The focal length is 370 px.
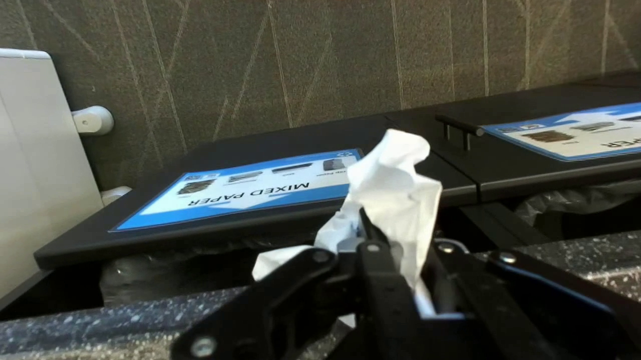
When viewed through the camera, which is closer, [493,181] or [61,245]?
[493,181]

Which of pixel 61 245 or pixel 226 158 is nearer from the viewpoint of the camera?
pixel 61 245

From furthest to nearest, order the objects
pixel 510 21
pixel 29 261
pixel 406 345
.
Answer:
pixel 510 21
pixel 29 261
pixel 406 345

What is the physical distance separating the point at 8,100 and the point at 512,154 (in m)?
0.963

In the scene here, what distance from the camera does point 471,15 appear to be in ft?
3.072

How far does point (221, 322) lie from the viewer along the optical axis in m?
0.090

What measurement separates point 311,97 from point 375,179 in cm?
86.6

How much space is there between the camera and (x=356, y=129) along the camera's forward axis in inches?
30.18

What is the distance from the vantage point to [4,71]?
0.781 m

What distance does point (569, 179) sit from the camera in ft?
1.161

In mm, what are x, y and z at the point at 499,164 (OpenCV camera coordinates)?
(193, -20, 400)

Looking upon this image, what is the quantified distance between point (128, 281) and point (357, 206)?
1.150 ft

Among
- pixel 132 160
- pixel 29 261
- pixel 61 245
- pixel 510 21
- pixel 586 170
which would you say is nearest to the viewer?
pixel 586 170

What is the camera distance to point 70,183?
3.017 feet

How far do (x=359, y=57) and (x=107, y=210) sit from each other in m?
0.718

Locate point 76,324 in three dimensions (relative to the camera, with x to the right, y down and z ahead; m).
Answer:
(-0.141, 0.082, 0.212)

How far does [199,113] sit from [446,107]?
0.641 metres

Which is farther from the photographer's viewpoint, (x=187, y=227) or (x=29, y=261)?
(x=29, y=261)

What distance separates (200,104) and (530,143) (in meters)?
0.815

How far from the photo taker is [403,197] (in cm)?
15.0

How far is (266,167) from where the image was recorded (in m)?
0.553

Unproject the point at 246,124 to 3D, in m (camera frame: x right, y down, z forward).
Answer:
(-0.208, -0.159, 1.012)

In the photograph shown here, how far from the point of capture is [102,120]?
975 mm
